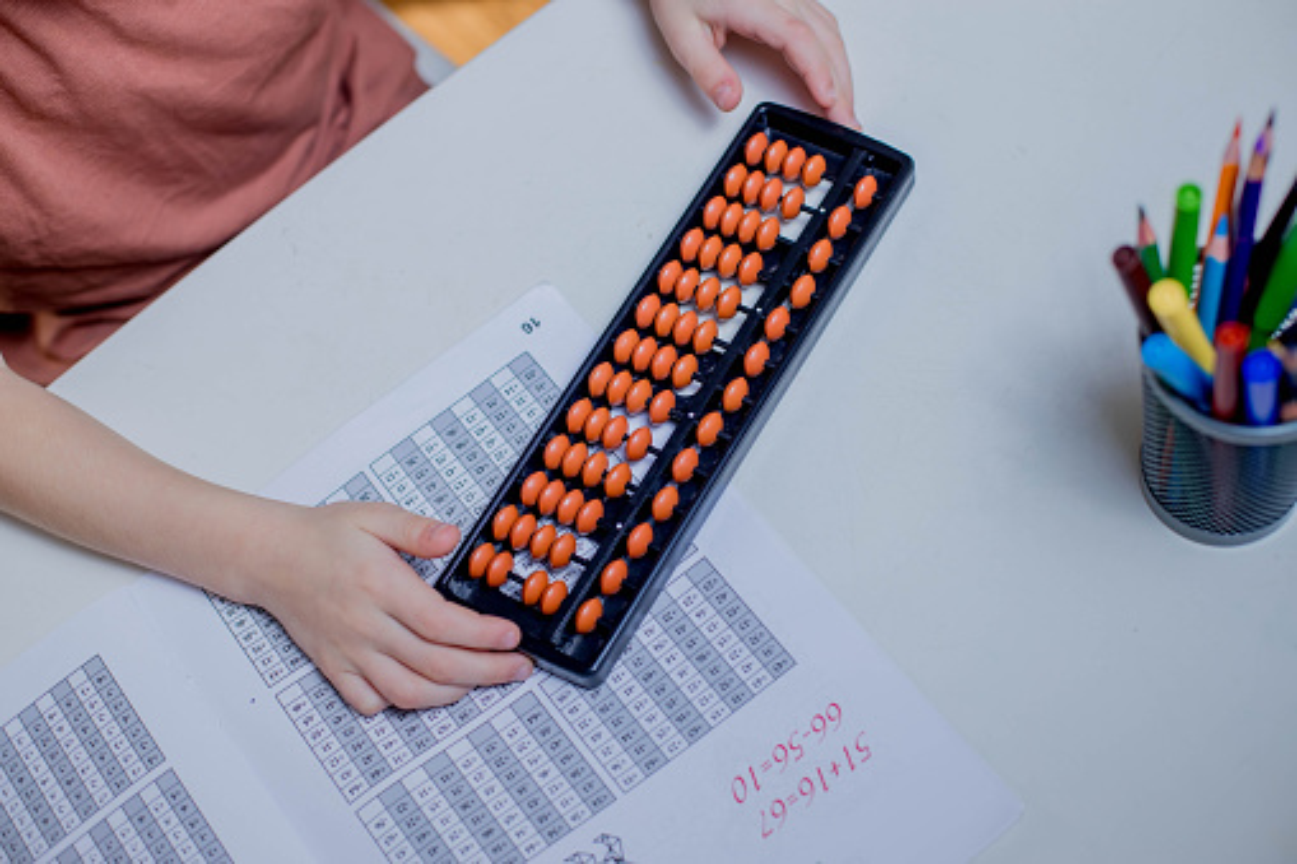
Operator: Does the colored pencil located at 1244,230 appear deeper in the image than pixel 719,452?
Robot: nope
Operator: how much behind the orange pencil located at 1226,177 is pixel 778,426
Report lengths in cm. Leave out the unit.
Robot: 17.7
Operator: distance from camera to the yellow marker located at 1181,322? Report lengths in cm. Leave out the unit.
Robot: 75.9
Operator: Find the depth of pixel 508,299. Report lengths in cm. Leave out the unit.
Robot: 101.3
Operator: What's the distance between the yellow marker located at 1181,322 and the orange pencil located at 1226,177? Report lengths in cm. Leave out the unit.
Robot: 6.6
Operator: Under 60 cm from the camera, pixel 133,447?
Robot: nope
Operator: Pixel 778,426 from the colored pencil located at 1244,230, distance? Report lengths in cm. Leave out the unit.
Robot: 26.1
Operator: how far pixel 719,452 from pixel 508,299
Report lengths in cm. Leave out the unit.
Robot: 15.3
